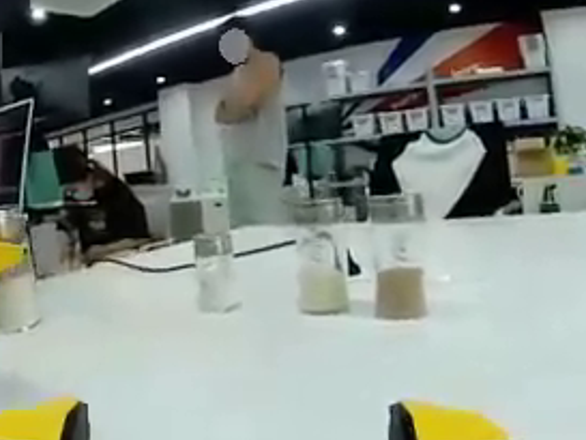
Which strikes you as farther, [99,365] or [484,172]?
[484,172]

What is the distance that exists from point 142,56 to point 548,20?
5000mm

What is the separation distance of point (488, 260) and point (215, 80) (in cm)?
560.8

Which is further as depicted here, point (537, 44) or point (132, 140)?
point (132, 140)

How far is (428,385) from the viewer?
0.30m

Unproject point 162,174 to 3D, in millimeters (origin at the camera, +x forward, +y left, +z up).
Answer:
(5559, 1658, 573)

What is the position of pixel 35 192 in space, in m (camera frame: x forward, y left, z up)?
(1.825, 1.171, 0.122)

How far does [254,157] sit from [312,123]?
185.1 centimetres

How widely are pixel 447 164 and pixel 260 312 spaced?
3.054 ft

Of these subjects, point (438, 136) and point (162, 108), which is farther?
point (162, 108)

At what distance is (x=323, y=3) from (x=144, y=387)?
17.373 ft

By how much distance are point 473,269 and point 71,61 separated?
2134 millimetres

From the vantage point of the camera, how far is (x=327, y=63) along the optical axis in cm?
567.2

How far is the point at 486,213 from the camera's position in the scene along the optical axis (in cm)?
113.0

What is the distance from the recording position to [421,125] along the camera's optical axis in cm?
514.3

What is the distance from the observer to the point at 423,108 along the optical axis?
16.775ft

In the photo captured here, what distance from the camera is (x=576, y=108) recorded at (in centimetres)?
423.6

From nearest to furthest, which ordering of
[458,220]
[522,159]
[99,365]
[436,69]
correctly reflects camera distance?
1. [99,365]
2. [458,220]
3. [522,159]
4. [436,69]

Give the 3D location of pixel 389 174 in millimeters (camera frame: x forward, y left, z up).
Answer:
(1403, -307, 140)

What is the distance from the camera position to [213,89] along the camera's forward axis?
18.790 feet

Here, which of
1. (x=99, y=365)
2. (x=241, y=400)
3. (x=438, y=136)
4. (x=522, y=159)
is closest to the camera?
(x=241, y=400)

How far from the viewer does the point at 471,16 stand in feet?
15.85

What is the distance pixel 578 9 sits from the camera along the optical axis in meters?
4.11
